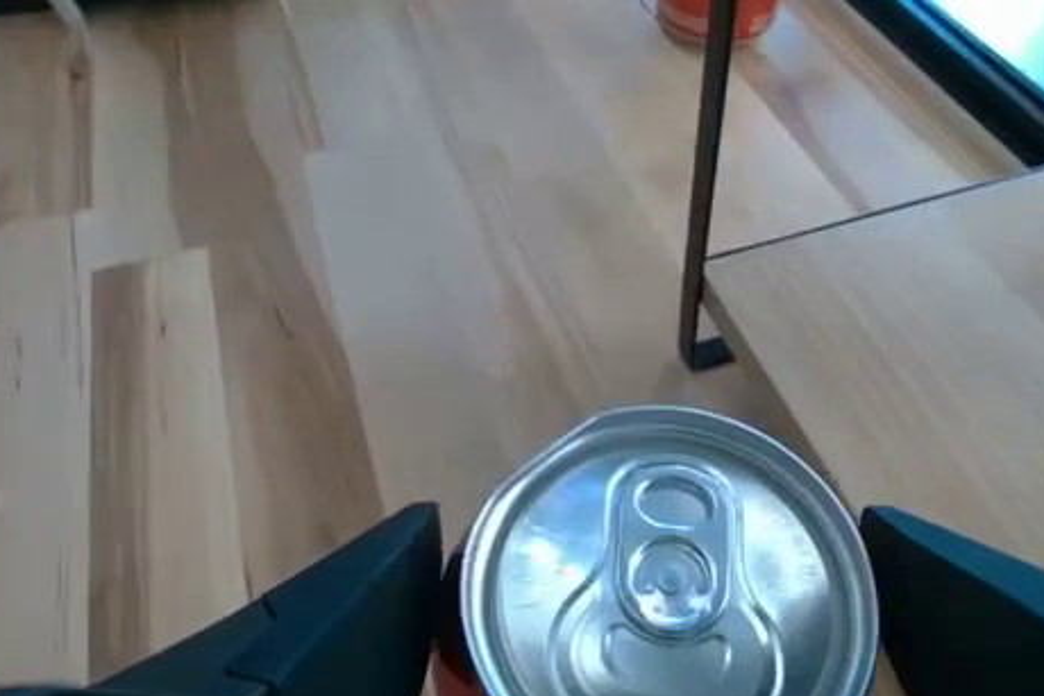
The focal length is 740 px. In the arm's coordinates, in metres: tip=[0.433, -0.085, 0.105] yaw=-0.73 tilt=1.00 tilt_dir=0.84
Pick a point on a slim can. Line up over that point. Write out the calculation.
Slim can: at (659, 626)
Going straight down, the gripper lands at: (669, 536)
Offset right in the image ≈ -0.004 m
Offset up in the image ≈ -0.018 m
Image right, in the arm's axes = (cos(yaw), sin(yaw)) = (cos(-0.73), sin(-0.73)) = (0.745, -0.667)
Image up, in the arm's axes = (-sin(yaw), cos(yaw)) = (0.667, 0.745)
Move = offset right × image right + offset up × image up = -0.004 × (0.745, -0.667) + (-0.018) × (0.667, 0.745) = (-0.015, -0.011) m
Target = tip + move = (0.433, -0.085) + (-0.015, -0.011) = (0.418, -0.096) m
Length of the move = √((-0.015)² + (-0.011)²) = 0.019 m
Lined up before moving (within 0.02 m)? 0.019 < 0.02, so yes
